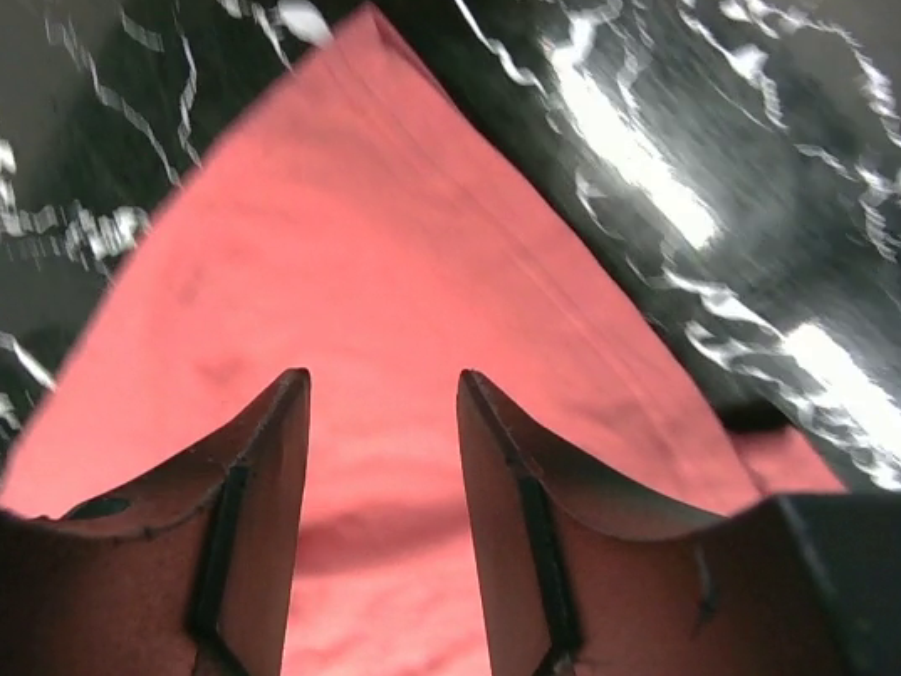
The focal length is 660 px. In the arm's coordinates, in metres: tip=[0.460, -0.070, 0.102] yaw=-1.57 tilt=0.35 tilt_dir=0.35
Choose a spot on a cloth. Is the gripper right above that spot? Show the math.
Cloth: at (354, 239)
Where the gripper would land: (418, 218)
Offset right in the picture ≈ -0.022 m
Offset up in the picture ≈ -0.009 m
Picture right, in the arm's axes = (cos(yaw), sin(yaw)) = (cos(-1.57), sin(-1.57)) = (0.001, -1.000)
Picture up, in the arm's axes = (-sin(yaw), cos(yaw)) = (1.000, 0.001)
Move = offset right × picture right + offset up × picture up = -0.022 × (0.001, -1.000) + (-0.009) × (1.000, 0.001) = (-0.009, 0.022) m
Goal = tip + move = (0.460, -0.070) + (-0.009, 0.022) = (0.451, -0.048) m
Length of the move = √((-0.009)² + 0.022²) = 0.024 m
Lined up (within 0.02 m)? 0.024 ≥ 0.02, so no
